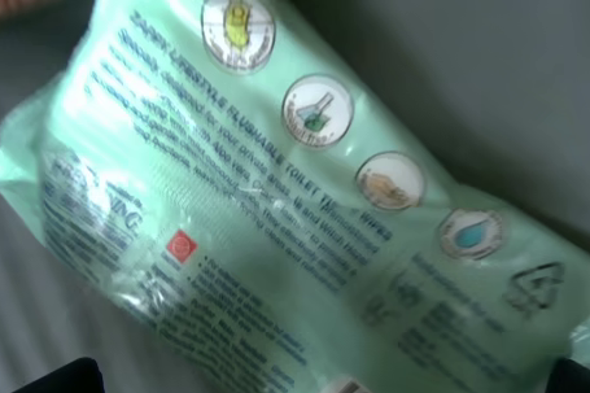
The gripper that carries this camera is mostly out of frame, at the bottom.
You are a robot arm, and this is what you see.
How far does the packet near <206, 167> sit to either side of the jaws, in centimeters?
left by 2.0 cm
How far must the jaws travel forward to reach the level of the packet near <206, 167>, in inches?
0.3 in
